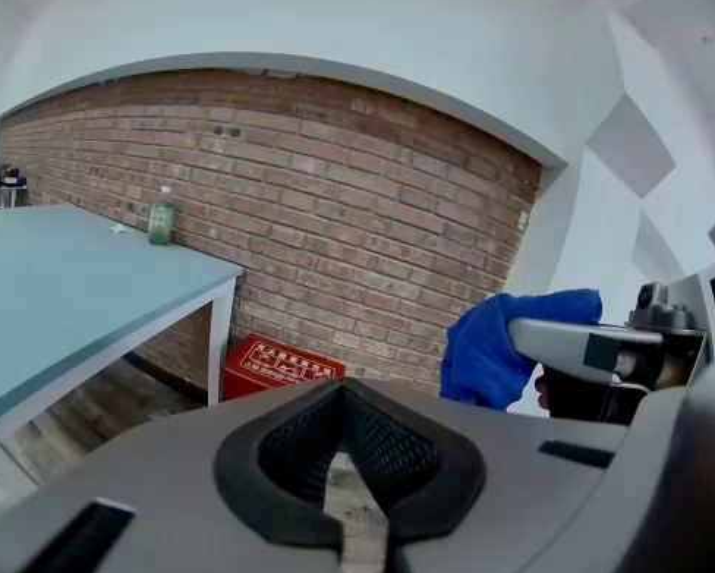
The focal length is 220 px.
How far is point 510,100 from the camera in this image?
0.45m

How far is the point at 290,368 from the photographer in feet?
2.18

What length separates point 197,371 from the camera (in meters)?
0.86

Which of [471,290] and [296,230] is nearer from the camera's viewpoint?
[296,230]

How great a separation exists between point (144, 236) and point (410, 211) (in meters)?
0.99

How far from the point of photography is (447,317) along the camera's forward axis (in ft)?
2.59

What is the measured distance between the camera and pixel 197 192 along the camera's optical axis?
0.64 meters

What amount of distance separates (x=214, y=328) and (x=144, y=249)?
0.37 metres

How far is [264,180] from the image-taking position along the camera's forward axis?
2.113ft

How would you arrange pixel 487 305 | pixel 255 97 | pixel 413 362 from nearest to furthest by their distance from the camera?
pixel 487 305
pixel 255 97
pixel 413 362

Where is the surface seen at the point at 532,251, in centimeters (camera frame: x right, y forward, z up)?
(60.8, 65.8, 11.4)

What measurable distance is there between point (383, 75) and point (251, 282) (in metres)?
0.77

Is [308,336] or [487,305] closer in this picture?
[487,305]

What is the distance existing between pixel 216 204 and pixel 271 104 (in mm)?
395

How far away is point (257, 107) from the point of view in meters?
0.57

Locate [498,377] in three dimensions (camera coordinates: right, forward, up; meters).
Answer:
(0.103, 0.143, -0.067)

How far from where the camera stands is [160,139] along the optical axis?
572 millimetres

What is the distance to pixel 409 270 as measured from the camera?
73.7cm

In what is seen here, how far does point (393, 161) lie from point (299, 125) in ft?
1.08

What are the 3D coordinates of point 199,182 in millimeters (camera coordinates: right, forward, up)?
(-560, 632, 369)

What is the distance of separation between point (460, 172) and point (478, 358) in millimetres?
706

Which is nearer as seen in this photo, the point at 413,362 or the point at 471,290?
the point at 471,290

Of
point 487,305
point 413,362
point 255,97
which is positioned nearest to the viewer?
point 487,305
